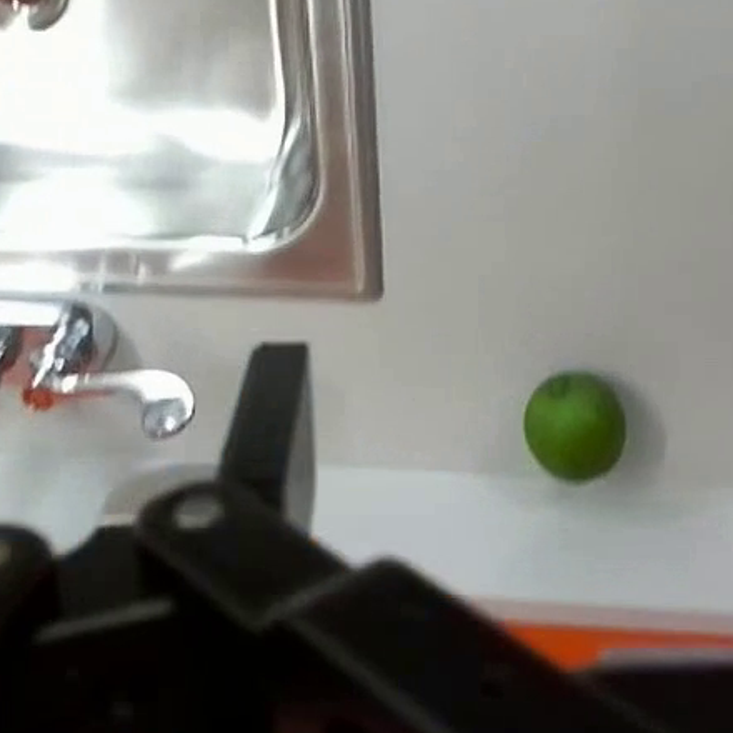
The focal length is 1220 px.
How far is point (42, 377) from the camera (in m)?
0.718
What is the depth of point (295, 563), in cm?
10.3
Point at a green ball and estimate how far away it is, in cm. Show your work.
Position in the image: (575, 427)
Opposite edges: (574, 370), (574, 483)
Apparent span = 483 - 370 = 113 px
Physical span ~ 6.9 cm
Distance = focal length * physical span / apparent span = 1220 * 6.9 / 113 = 74.5 cm
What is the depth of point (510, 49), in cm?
62.4
